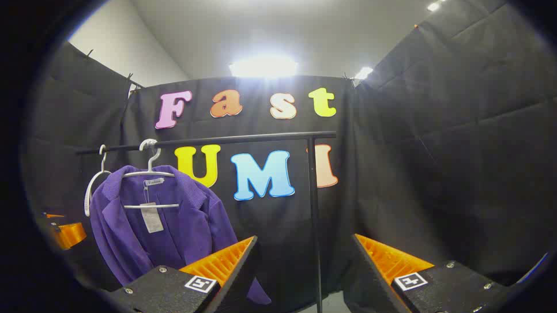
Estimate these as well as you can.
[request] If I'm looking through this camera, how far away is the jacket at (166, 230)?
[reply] Approx. 0.41 meters.
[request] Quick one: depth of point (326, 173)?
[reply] Approx. 1.20 meters.
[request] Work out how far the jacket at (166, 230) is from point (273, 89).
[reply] Approx. 1.34 meters.
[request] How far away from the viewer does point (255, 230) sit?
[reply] Approx. 1.09 meters.
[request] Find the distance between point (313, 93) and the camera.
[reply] Approx. 1.42 meters.
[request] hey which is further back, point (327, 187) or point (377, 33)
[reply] Point (377, 33).
